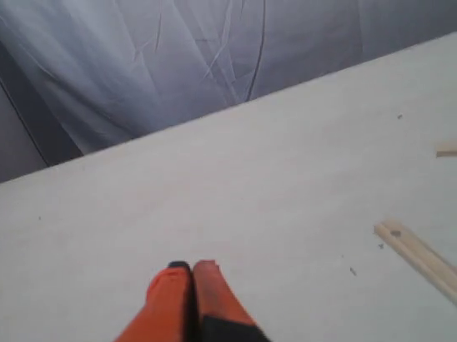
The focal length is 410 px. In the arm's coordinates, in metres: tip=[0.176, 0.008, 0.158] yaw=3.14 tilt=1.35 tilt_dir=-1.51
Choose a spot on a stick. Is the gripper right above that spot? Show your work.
Stick: at (416, 254)
Spot straight below the gripper: below the picture
Gap right in the picture ~ 0.136 m
Gap up in the picture ~ 0.161 m
Picture right, in the arm's axes = (cos(yaw), sin(yaw)) = (cos(3.14), sin(3.14)) = (-1.000, 0.002)
Picture up, in the arm's axes = (-sin(yaw), cos(yaw)) = (-0.002, -1.000)
Move = gap right * picture right + gap up * picture up = 0.136 * (-1.000, 0.002) + 0.161 * (-0.002, -1.000) = (-0.136, -0.161) m
Target = tip + move = (0.176, 0.008) + (-0.136, -0.161) = (0.040, -0.153) m
Distance to move = sqrt((-0.136)**2 + (-0.161)**2) = 0.211 m
Lined up (within 0.02 m)? 0.211 >= 0.02, so no
